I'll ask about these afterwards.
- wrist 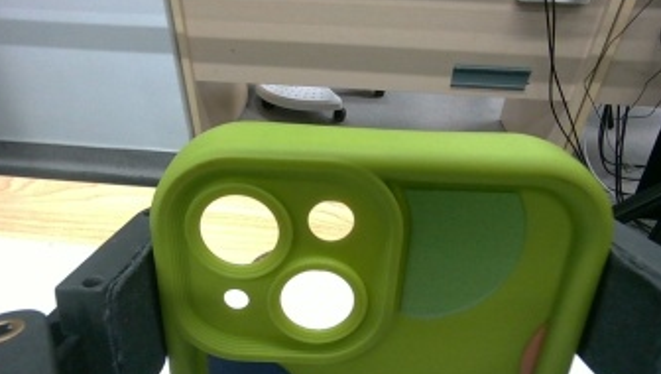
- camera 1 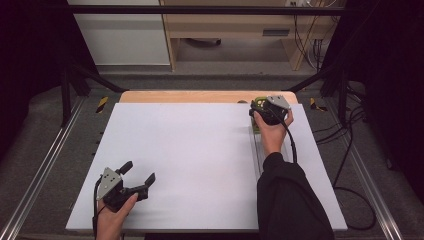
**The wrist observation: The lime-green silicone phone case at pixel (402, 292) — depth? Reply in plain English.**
It's roughly 79 mm from the lens.

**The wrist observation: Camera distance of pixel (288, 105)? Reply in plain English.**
Somewhere near 1799 mm.

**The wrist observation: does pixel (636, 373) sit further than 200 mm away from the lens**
no

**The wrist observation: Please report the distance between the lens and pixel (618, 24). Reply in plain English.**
Approximately 1111 mm.

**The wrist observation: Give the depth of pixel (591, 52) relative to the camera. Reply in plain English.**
Roughly 1158 mm.

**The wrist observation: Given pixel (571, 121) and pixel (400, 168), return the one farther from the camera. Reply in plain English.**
Pixel (571, 121) is further.

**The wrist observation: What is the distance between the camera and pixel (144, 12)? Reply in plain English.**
Roughly 1203 mm.

